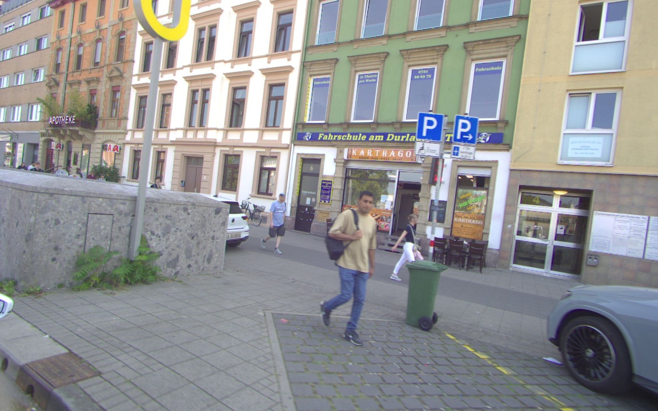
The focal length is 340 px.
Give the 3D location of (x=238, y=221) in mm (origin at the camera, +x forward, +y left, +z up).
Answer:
(9269, 2520, -167)

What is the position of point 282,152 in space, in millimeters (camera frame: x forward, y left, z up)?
(16252, 2301, 2882)

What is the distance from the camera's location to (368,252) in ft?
13.9

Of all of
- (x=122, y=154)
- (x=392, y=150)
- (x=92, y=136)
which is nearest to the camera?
(x=392, y=150)

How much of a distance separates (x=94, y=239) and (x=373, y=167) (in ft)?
36.3

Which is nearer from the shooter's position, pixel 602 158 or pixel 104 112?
pixel 602 158

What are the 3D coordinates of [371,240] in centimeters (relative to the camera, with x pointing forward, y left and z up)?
(421, -51, -31)

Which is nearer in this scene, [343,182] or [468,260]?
[468,260]

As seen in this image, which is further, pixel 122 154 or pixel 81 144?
pixel 81 144

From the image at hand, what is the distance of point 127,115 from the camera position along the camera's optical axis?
75.3 feet

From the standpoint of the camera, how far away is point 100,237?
180 inches

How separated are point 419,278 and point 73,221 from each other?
469cm

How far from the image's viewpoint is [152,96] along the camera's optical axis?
4818 mm

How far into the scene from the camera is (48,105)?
84.8ft

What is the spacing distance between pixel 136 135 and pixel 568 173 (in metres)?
23.9

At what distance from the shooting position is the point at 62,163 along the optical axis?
89.5 feet

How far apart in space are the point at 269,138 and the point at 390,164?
6476 millimetres

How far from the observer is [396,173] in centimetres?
1658

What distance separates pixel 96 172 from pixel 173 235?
2099 centimetres

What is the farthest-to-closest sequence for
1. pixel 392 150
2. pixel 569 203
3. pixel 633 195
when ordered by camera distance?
pixel 569 203 > pixel 392 150 > pixel 633 195

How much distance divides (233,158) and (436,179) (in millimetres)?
13018

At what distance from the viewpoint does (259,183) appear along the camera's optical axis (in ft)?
56.3

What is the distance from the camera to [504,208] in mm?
11476
